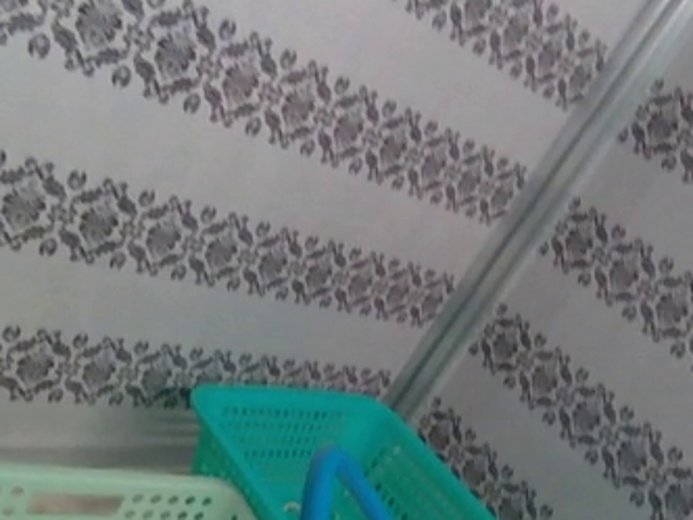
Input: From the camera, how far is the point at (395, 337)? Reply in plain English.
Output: From the lens, the point at (395, 337) is about 0.908 meters away.
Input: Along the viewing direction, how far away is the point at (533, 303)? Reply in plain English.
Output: The camera sees the point at (533, 303) at a depth of 0.888 meters.
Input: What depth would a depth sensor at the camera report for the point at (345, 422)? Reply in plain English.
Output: Looking through the camera, the point at (345, 422) is about 0.813 meters away.
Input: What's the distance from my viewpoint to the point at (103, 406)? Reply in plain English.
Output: The image puts the point at (103, 406) at a depth of 0.701 meters.
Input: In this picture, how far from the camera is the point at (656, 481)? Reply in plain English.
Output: Seen from the camera, the point at (656, 481) lies at a depth of 0.769 meters.
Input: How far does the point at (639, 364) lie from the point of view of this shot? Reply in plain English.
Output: From the viewpoint of this photo, the point at (639, 364) is 0.801 meters away.
